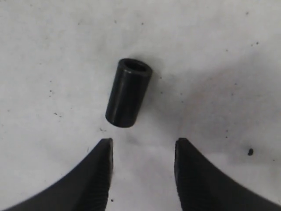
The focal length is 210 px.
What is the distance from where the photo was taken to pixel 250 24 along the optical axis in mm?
99

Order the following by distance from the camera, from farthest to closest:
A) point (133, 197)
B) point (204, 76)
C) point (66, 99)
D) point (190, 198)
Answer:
point (133, 197) → point (66, 99) → point (204, 76) → point (190, 198)

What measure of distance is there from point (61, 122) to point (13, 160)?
0.065 metres

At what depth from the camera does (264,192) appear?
145 millimetres

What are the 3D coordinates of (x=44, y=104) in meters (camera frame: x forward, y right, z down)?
(0.140, -0.065, 0.006)

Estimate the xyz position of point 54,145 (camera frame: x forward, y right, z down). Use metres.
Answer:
(0.156, -0.065, 0.037)

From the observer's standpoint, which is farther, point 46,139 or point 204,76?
point 46,139

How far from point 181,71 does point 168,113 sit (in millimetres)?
28

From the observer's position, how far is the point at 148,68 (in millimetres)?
113

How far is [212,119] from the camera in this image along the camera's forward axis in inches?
4.93

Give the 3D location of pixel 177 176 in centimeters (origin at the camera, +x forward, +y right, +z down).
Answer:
(10.9, 1.8, 4.1)

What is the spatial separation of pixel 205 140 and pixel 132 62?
0.219ft

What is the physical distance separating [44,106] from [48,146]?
0.116 feet

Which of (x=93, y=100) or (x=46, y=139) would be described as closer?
(x=93, y=100)

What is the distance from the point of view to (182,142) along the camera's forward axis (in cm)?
10.7

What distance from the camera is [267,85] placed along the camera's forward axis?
0.364 feet

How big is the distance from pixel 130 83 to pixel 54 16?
0.053 meters

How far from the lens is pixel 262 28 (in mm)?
99

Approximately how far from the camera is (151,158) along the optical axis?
147 millimetres

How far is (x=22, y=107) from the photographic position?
0.473 feet

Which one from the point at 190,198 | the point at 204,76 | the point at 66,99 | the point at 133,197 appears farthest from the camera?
the point at 133,197

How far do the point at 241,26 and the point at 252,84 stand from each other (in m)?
0.031

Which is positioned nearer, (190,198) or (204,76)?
(190,198)
